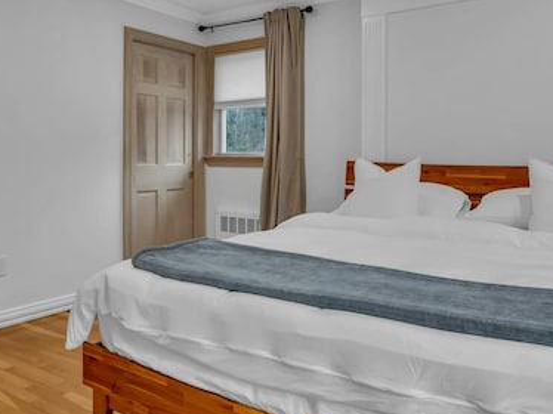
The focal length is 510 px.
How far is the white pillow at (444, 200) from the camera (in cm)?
313.9
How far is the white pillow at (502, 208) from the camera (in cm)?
286.7
